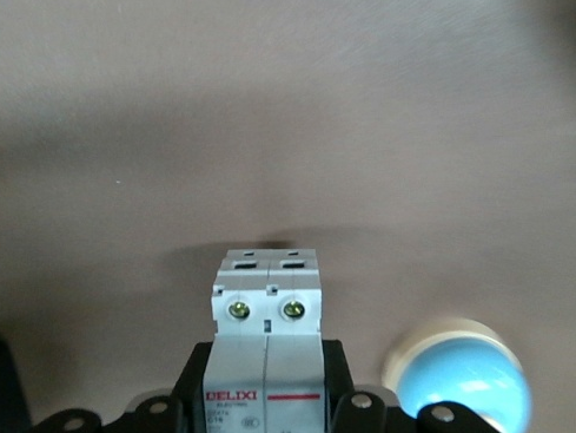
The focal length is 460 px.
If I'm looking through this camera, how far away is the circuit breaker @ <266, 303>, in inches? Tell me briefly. Estimated at 6.0 in.
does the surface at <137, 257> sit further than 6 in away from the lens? Yep.
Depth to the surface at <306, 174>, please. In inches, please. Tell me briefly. Depth: 7.7 in.
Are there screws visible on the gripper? Yes, there are silver screw heads on the black gripper.
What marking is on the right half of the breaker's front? It has a horizontal red stripe.
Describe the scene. A black gripper holds a pale grey two-pole circuit breaker above a plain greyish-brown surface. To the right, partly behind the gripper, is a round object with a glossy light blue dome and a cream rim.
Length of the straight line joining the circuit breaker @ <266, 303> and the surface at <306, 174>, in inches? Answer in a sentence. It's about 2.6 in.
